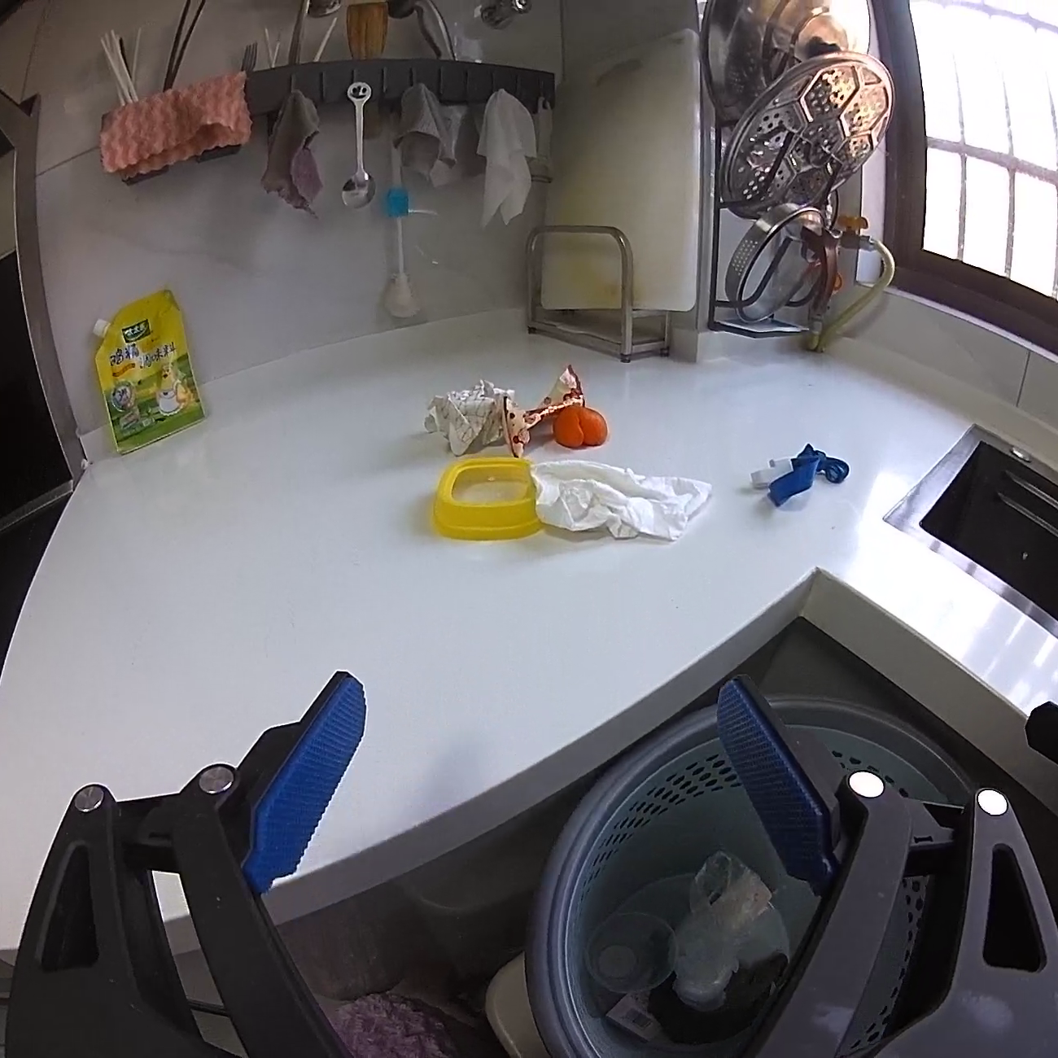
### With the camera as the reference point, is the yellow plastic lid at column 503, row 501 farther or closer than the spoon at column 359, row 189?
Closer.

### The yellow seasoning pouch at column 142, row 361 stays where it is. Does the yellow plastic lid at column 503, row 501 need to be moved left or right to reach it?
Left.

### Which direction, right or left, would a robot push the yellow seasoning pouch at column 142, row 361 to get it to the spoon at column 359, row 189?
Right.

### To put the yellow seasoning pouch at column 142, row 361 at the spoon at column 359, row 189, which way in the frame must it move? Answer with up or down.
Up.

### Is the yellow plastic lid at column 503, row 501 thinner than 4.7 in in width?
Yes.

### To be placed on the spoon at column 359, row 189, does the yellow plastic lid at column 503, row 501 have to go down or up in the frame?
Up.

